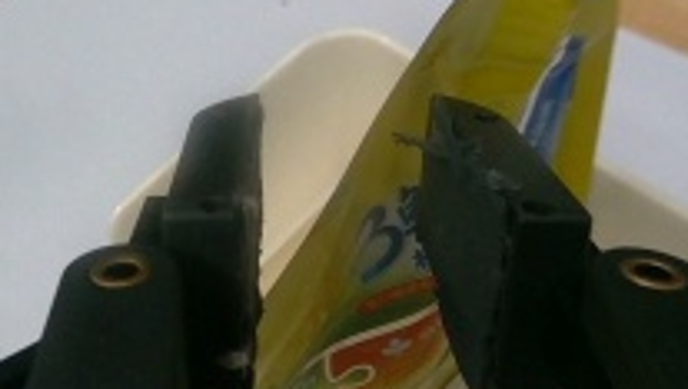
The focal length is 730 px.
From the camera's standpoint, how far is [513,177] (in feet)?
0.273

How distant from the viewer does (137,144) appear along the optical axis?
15.36 inches

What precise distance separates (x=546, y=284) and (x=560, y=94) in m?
0.083

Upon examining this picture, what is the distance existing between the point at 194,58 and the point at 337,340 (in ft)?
0.962

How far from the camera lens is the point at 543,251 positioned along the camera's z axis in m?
0.077

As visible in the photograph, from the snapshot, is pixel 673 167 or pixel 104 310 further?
pixel 673 167

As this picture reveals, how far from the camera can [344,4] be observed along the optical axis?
16.40 inches

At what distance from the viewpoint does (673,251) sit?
0.757 ft

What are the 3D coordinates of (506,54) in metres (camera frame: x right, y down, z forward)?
(0.031, -0.027, 0.139)

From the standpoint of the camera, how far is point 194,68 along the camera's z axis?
0.411m

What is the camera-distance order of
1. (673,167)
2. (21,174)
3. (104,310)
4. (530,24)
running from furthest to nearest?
1. (21,174)
2. (673,167)
3. (530,24)
4. (104,310)

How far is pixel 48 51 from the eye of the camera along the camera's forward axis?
1.442ft

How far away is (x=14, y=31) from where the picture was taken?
45.4 centimetres

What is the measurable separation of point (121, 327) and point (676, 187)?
30.8 centimetres

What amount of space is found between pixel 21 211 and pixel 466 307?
34.8 cm

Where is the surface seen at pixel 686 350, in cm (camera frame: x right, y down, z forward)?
(2.8, 1.3, 6.5)

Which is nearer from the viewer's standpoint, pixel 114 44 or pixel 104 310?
pixel 104 310

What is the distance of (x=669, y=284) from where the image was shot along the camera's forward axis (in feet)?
0.242

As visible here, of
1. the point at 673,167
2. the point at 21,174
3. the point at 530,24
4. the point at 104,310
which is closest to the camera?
the point at 104,310

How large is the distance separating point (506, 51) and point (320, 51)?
0.459 ft

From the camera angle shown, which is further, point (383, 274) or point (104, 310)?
point (383, 274)

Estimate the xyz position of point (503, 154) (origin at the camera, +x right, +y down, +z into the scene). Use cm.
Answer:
(1.9, -0.5, 8.9)

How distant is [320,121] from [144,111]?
0.154m
